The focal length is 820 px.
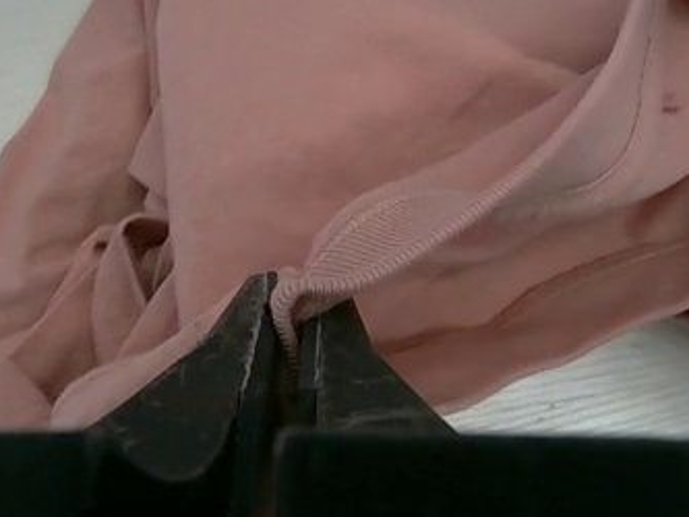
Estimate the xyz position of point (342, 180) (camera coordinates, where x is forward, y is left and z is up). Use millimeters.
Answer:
(206, 1, 20)

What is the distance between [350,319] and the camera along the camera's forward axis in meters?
0.121

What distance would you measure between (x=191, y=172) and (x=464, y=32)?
81 mm

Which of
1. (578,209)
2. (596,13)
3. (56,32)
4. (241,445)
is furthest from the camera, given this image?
(56,32)

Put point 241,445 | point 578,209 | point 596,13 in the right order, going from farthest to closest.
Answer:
1. point 596,13
2. point 578,209
3. point 241,445

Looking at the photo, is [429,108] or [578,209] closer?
[578,209]

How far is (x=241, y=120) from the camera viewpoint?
213 millimetres

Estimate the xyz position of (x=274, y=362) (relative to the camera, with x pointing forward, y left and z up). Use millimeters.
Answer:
(116, 10, -15)

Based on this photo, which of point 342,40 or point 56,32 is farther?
point 56,32

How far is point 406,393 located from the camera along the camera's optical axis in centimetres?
9.4

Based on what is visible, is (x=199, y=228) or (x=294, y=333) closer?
(x=294, y=333)

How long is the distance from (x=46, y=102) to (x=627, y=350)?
216 millimetres

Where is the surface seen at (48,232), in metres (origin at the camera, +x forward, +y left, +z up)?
(0.254, 0.093, 0.008)

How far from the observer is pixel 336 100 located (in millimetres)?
209

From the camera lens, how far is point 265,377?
10.5 cm

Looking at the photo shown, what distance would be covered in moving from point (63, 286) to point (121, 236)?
0.027 metres

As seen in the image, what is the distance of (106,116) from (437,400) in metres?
0.135

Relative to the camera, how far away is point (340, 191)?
206mm

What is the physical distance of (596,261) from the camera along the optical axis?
22.8cm

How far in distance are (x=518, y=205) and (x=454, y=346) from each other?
0.206 feet

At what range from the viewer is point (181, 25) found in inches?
9.01

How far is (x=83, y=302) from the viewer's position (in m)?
0.251

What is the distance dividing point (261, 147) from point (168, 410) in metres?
0.130
